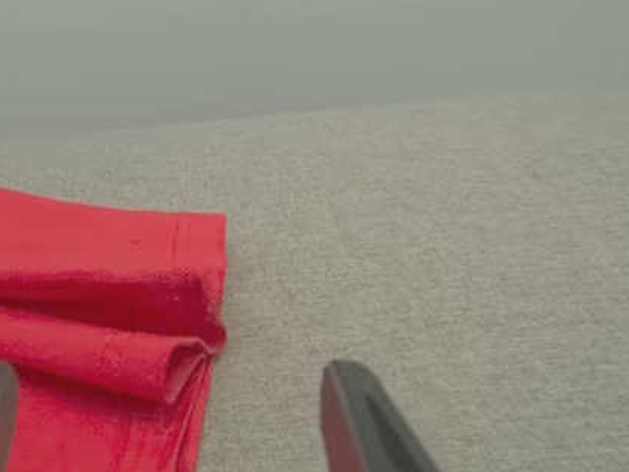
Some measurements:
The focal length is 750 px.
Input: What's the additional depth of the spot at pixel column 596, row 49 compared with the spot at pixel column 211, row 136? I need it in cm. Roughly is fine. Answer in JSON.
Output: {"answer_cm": 37}
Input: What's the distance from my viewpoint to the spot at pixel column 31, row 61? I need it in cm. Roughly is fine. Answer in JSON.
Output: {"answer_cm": 64}
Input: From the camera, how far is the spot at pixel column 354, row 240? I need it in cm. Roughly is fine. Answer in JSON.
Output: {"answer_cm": 28}
